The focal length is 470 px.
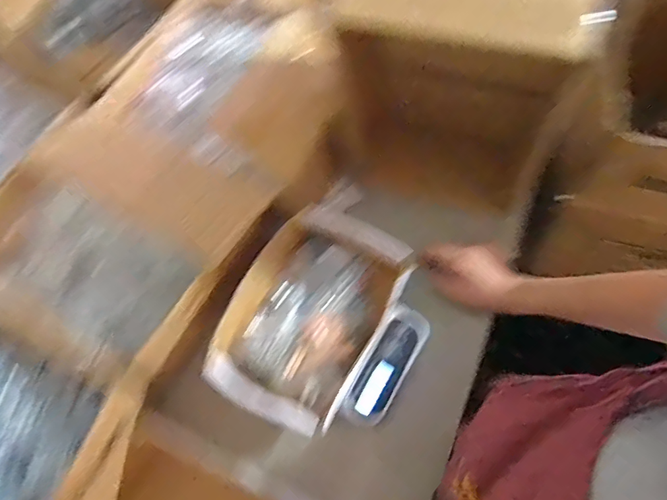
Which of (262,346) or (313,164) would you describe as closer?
(262,346)

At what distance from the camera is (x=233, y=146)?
2.194 feet

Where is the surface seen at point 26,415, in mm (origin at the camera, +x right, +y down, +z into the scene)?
(-355, 192, 560)

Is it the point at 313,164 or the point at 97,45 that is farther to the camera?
the point at 97,45

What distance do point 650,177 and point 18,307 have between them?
797 mm

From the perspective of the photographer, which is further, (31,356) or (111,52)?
(111,52)

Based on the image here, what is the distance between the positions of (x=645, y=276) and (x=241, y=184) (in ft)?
1.691

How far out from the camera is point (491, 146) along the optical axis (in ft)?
2.241

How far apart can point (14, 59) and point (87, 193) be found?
379mm

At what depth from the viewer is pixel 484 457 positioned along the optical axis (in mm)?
350

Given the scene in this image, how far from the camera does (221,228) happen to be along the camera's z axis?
0.668 metres

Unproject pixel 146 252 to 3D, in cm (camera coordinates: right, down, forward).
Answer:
(-25.3, 0.3, 64.8)

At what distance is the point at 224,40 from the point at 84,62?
31.2 cm

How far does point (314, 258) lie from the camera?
646 mm

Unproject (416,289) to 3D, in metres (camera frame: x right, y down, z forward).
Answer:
(0.124, 0.059, 0.684)

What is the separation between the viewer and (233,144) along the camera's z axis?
0.669 meters

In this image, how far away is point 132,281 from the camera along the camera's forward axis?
2.075 ft

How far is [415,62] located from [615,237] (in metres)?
0.413

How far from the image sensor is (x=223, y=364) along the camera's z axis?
1.774ft

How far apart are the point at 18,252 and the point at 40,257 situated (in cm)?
2.5

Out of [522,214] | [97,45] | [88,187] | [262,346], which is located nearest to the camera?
[262,346]

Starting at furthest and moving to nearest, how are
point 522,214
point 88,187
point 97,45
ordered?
1. point 97,45
2. point 522,214
3. point 88,187

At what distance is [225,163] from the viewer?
2.204 feet
